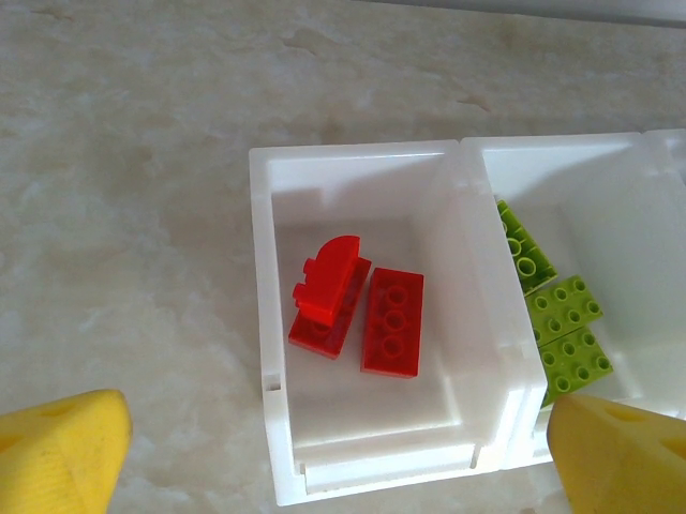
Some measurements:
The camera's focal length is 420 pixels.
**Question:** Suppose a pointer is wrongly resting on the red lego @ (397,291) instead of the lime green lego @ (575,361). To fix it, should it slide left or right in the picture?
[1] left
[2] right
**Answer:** 2

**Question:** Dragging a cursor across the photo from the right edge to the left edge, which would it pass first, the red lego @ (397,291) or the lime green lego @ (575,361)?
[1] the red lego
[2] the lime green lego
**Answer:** 2

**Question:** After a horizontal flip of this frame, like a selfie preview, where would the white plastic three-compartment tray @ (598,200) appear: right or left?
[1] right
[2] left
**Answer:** 2

